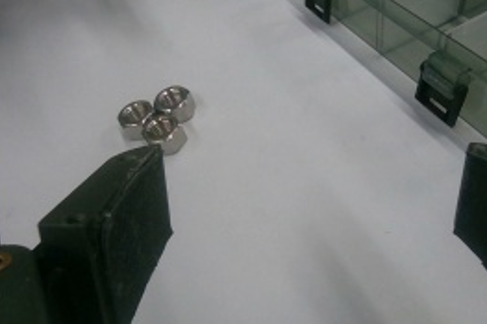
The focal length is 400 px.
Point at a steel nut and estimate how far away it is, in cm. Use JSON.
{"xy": [163, 132], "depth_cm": 22.1}
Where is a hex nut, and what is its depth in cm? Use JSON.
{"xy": [134, 113], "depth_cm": 23.2}
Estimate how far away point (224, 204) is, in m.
0.20
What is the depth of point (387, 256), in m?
0.17
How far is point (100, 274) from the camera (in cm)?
6.8
